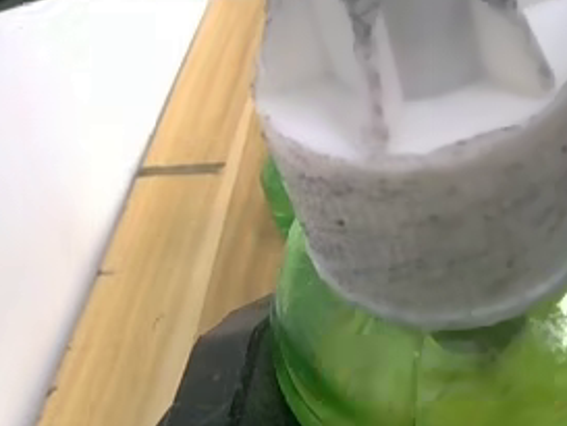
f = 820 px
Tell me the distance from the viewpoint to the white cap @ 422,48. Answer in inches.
2.2 in
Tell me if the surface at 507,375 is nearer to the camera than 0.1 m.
Yes
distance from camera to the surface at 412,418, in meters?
0.068 m
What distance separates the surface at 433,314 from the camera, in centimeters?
6.3 cm
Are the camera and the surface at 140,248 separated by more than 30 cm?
Yes
